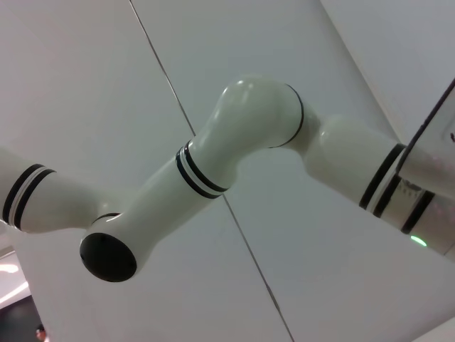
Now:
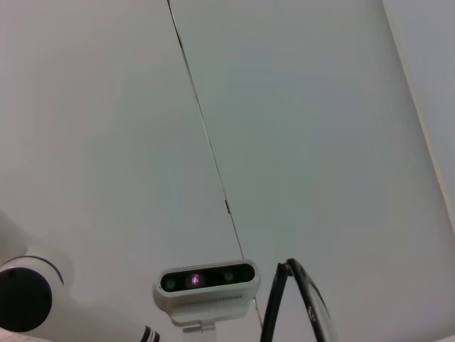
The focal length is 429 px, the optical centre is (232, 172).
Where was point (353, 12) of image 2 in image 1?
[315, 43]
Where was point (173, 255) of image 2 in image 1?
[194, 280]
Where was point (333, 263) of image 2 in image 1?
[344, 262]
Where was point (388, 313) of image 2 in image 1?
[405, 302]
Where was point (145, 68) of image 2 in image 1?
[143, 115]
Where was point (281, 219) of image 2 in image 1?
[288, 229]
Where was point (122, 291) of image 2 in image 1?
[151, 324]
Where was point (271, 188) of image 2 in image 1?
[274, 203]
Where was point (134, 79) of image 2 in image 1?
[135, 125]
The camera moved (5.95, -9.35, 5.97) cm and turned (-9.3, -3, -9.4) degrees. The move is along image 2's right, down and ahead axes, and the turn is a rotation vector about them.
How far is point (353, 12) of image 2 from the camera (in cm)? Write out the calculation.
Match in image 1: (315, 43)
Lens distortion: small
Corrected for the turn = (315, 43) rotated by (9.3, 3, 9.4) degrees = (372, -21)
Parallax in y = -21 - 12 = -33 px
Pixels from centre = -21 - 172 = -193 px
Depth = (focal length × move down - pixels from centre × move ahead) / parallax = (429 × (-9.35) - (-193) × 5.97) / (-33) = (-4011.15 - (-1152.21)) / (-33) = -2858.94 / (-33) = 86.6 cm
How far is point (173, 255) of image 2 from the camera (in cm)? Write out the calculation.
Match in image 1: (194, 280)
Lens distortion: small
Corrected for the turn = (194, 280) rotated by (9.3, 3, 9.4) degrees = (206, 203)
Parallax in y = 203 - 255 = -52 px
Pixels from centre = 203 - 172 = 31 px
Depth = (focal length × move down - pixels from centre × move ahead) / parallax = (429 × (-9.35) - 31 × 5.97) / (-52) = (-4011.15 - 185.07) / (-52) = -4196.22 / (-52) = 80.7 cm
